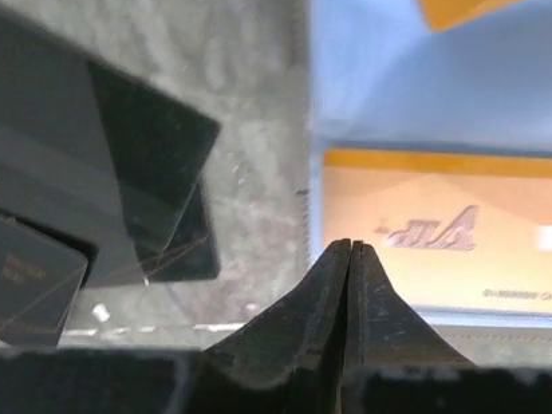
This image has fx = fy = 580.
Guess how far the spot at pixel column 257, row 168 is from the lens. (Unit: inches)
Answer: 8.1 in
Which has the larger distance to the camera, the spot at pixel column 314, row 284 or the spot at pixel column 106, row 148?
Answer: the spot at pixel column 106, row 148
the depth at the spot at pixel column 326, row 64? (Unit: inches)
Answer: 6.7 in
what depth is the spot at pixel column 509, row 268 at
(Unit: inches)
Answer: 7.2 in
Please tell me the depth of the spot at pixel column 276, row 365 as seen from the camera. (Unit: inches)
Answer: 3.0 in
